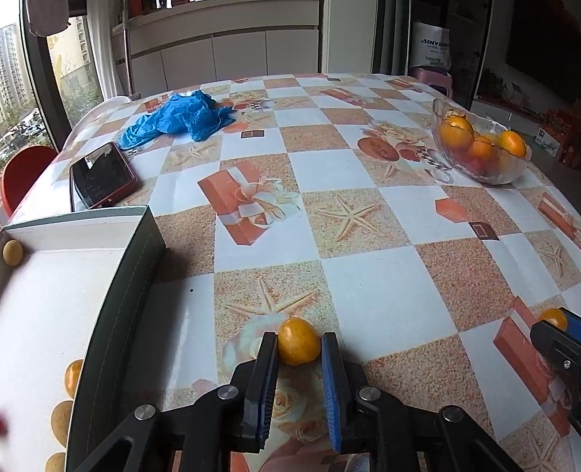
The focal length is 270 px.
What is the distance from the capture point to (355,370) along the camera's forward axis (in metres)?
0.089

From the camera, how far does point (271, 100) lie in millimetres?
380

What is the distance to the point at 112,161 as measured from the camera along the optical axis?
0.852 ft

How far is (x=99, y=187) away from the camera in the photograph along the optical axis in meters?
0.224

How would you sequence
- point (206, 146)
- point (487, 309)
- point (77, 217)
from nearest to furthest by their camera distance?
point (487, 309), point (77, 217), point (206, 146)

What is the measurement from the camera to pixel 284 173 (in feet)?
0.747

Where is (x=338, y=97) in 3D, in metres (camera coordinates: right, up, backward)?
(0.073, 0.226, -0.395)

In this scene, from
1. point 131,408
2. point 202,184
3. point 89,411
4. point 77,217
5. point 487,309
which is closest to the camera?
point 89,411

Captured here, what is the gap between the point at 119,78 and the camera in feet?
3.717

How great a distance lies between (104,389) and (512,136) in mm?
396

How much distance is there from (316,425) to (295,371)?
0.090ft

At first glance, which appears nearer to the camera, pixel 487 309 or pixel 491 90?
pixel 487 309

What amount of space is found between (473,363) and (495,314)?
0.040 meters

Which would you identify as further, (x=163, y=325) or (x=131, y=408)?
(x=163, y=325)

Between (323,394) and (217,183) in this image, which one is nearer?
(323,394)

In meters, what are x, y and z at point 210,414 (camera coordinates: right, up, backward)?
(-0.022, -0.047, -0.059)

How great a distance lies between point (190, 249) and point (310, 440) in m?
0.133

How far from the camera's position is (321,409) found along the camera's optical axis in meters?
0.102

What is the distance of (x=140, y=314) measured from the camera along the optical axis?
0.134 m

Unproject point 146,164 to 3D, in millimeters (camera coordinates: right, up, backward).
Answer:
(-156, 82, -262)

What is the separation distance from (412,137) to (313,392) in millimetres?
300

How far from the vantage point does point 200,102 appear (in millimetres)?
299

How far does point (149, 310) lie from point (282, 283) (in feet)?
0.261
